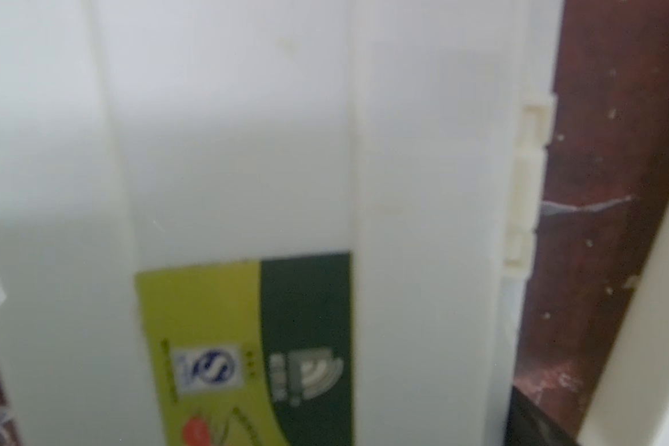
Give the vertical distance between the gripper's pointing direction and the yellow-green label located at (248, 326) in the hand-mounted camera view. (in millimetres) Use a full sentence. In the tool frame, the up-or-down offset from the tool line to the yellow-green label located at (248, 326) is 45 millimetres up.
